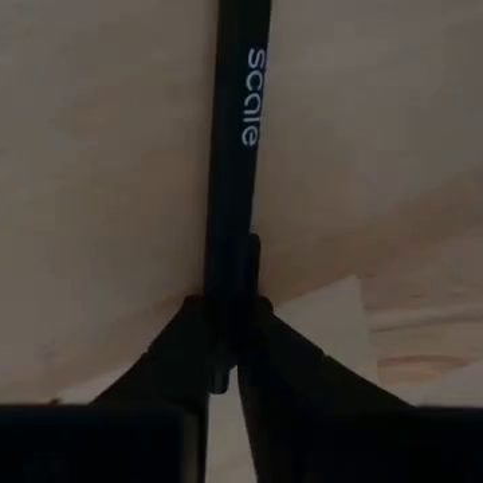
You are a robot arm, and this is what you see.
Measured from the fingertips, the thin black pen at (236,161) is 0.04 m away.
